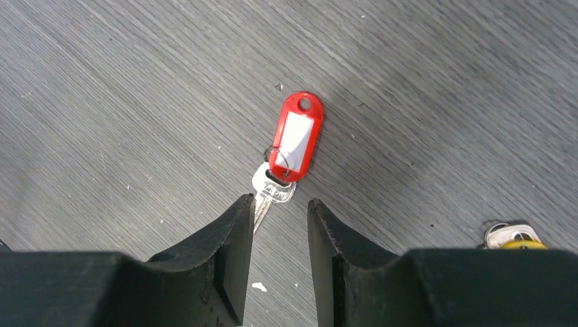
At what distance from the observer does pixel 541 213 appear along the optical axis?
5.17 inches

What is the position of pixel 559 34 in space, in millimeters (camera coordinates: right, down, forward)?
(104, -51, 111)

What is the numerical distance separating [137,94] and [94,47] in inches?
1.60

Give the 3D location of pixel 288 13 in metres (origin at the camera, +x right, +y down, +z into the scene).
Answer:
(0.002, -0.074, 0.141)

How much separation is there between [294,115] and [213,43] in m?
0.060

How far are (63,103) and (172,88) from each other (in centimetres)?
9.7

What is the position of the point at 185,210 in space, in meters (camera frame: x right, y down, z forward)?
(-0.068, 0.030, 0.200)

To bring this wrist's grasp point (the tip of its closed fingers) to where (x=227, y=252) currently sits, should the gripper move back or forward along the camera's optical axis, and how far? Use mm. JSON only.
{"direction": "back", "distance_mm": 69}

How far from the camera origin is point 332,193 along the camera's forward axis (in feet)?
0.529

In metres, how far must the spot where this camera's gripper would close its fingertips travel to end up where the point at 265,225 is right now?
0.038

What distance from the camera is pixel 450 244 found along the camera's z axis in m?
0.148

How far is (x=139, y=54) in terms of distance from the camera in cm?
17.5

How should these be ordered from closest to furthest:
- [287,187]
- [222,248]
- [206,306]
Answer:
[206,306] → [222,248] → [287,187]

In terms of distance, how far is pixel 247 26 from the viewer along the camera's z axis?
5.87 inches

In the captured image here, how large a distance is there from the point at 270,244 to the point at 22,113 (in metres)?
0.217

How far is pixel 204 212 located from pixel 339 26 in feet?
0.448

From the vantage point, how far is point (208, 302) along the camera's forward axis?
0.201 ft

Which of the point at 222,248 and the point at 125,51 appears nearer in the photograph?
the point at 222,248

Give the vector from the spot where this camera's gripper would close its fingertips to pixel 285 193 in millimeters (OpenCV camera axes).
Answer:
(3, -3, 18)

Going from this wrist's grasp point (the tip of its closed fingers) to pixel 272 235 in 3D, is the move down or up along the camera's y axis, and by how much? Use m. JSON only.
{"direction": "down", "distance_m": 0.024}

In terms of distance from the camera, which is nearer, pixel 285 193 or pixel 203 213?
pixel 285 193

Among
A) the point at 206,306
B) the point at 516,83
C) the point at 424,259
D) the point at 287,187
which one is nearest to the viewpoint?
the point at 424,259

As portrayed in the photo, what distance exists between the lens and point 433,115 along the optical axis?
134mm

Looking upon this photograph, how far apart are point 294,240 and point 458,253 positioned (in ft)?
0.485

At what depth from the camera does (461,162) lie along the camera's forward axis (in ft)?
0.446

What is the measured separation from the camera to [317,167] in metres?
0.159
